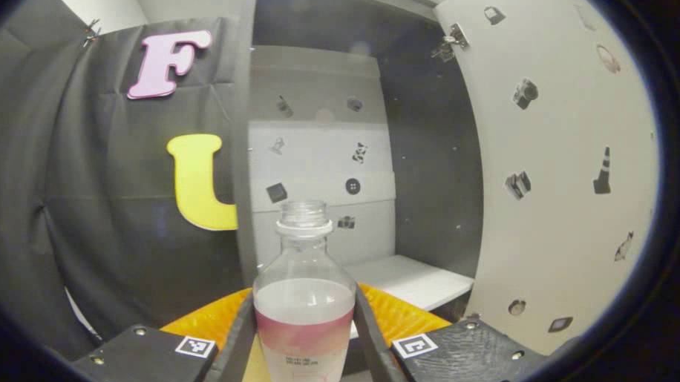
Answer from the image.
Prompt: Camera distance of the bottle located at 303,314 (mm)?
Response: About 104 mm

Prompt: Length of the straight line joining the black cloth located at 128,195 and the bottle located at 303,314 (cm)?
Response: About 69.1 cm

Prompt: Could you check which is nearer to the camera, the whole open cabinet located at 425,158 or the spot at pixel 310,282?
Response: The spot at pixel 310,282

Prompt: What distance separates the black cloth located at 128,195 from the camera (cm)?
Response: About 47.6 cm

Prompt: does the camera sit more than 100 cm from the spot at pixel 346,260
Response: No

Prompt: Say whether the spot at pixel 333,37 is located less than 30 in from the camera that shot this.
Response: Yes

